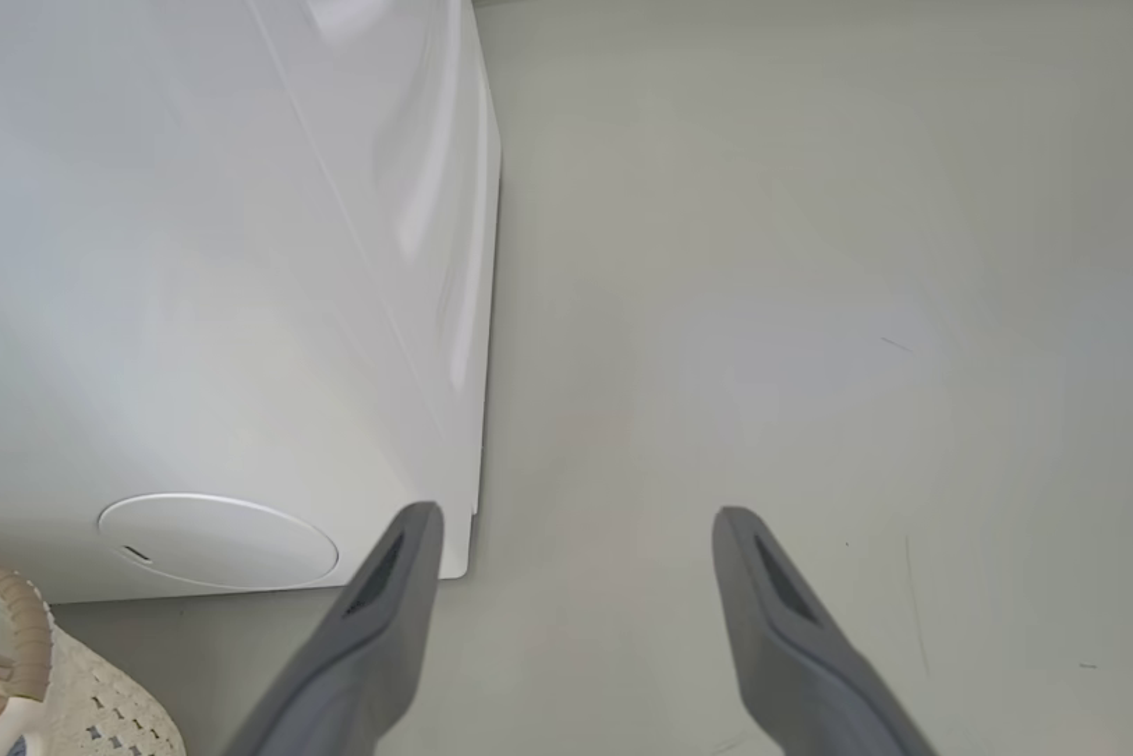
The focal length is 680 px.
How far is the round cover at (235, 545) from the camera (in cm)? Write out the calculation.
Real size ≈ 10.3 cm
Opposite edges: (95, 522), (337, 562)
Size in the image = √((337 − 95)² + (562 − 522)²) = 245 px
Depth = focal length × real size / size in the image = 680 × 10.3 / 245 = 28.6 cm
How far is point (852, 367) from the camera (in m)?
0.405
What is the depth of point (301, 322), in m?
0.191
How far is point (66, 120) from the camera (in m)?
0.139
